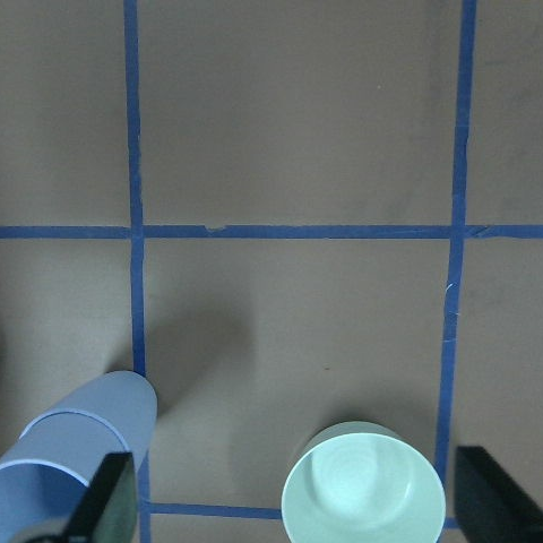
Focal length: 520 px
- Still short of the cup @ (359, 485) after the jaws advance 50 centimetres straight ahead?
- no
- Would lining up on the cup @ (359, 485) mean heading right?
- yes
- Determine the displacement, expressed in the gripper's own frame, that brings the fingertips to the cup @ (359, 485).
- right by 7.4 centimetres, down by 14.2 centimetres, forward by 25.6 centimetres
